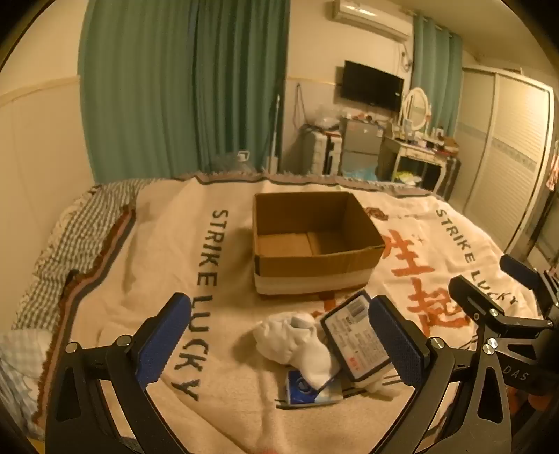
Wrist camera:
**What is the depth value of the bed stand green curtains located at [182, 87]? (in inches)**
55.5 inches

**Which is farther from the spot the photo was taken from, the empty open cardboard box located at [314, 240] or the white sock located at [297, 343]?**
the empty open cardboard box

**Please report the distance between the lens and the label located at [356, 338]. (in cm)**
23.7 centimeters

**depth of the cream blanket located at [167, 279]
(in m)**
0.361 meters

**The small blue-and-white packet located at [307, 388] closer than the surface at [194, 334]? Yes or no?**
yes

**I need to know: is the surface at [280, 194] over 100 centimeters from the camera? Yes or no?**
no

